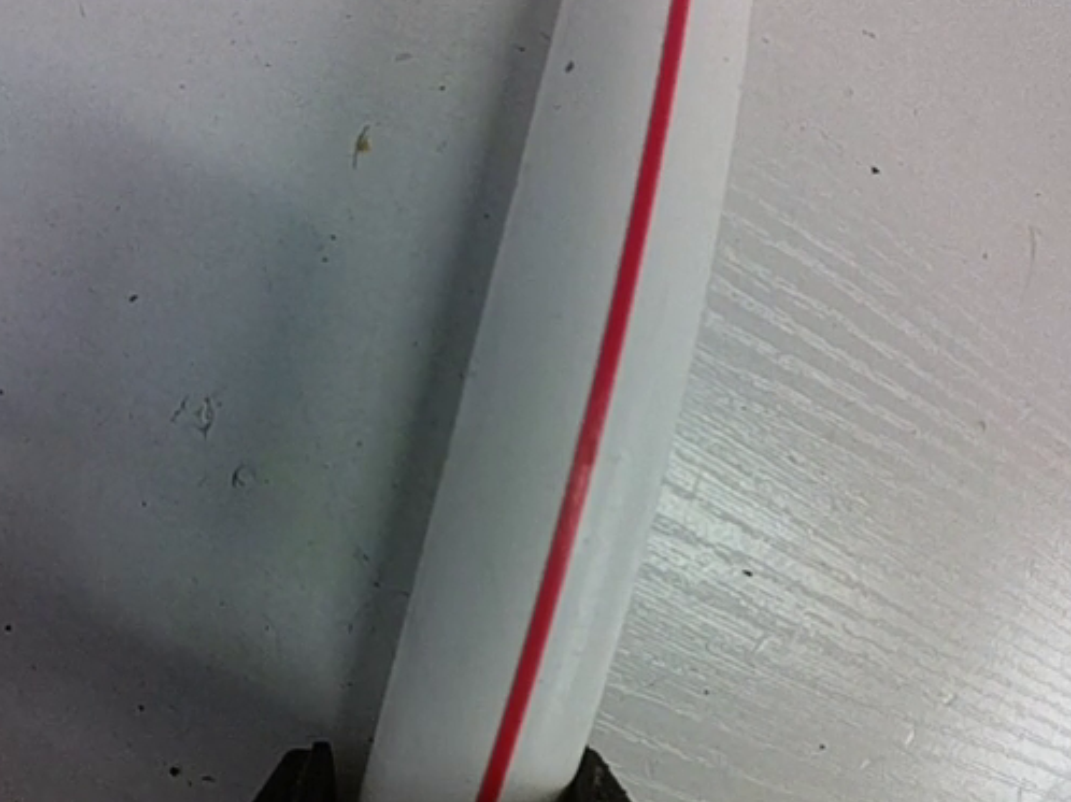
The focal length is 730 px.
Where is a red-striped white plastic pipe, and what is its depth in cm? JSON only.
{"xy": [545, 499], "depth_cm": 8.6}
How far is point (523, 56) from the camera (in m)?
0.10
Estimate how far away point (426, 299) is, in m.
0.10
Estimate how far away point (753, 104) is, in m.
0.10
